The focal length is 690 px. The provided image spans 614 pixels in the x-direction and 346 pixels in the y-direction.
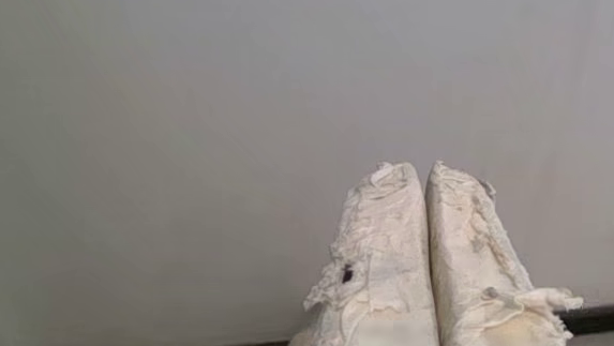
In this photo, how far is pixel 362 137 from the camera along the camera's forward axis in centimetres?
67.6

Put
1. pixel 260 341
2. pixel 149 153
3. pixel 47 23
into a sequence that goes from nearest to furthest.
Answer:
1. pixel 47 23
2. pixel 149 153
3. pixel 260 341

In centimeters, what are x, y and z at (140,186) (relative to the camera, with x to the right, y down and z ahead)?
(-16.2, 1.5, 70.1)

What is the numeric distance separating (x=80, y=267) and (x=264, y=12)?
361 mm

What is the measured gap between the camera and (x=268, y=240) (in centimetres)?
75.7

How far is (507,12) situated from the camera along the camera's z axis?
1.967ft

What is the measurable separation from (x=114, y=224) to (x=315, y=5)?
0.31 m

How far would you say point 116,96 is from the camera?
2.089 feet

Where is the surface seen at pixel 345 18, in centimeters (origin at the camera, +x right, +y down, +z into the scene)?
(3.3, -12.8, 59.7)

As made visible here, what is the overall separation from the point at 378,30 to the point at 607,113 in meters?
0.25

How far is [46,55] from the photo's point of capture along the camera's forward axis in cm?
60.9

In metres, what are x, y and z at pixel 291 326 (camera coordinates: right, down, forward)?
(-0.019, 0.192, 0.861)

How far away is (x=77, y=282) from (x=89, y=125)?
21.6 cm

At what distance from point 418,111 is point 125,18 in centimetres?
26.9

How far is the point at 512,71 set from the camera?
2.083ft

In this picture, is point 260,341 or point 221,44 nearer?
point 221,44

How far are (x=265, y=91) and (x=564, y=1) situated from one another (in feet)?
0.89

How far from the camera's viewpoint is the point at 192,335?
0.86 meters

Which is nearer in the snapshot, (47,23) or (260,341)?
(47,23)

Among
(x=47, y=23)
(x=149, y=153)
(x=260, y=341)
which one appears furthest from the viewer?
(x=260, y=341)

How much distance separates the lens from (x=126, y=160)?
0.68m

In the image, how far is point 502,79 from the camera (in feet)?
2.10
